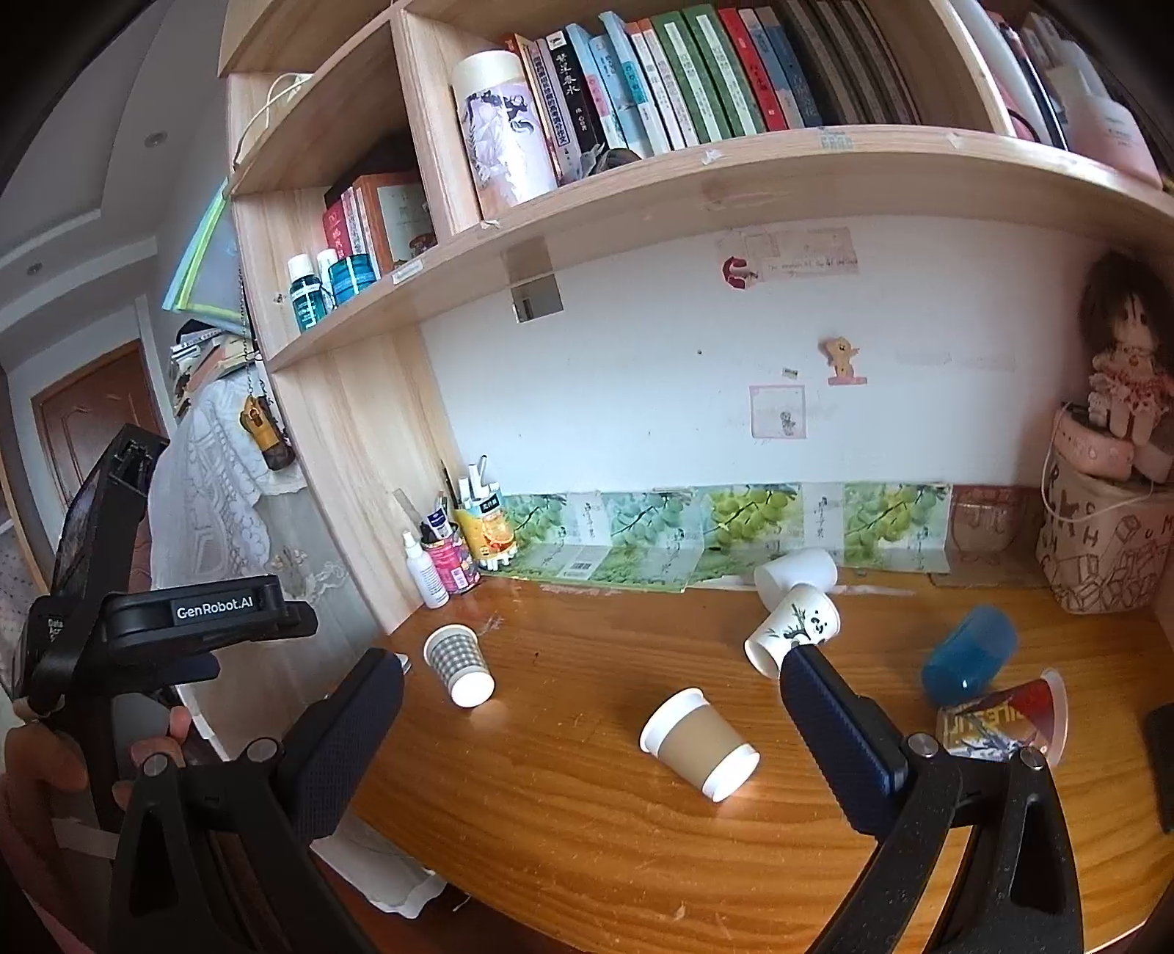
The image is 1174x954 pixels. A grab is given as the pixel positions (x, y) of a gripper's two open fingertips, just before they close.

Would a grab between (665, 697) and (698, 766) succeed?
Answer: No

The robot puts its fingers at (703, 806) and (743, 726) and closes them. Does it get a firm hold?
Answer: Yes

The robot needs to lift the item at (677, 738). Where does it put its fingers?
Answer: [[666, 775], [735, 722]]

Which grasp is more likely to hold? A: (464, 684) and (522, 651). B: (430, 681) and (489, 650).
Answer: B

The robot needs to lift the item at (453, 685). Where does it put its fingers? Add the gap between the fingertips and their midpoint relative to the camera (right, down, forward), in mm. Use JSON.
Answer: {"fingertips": [[431, 681], [489, 650]], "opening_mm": 81, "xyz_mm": [-158, 176, 503]}

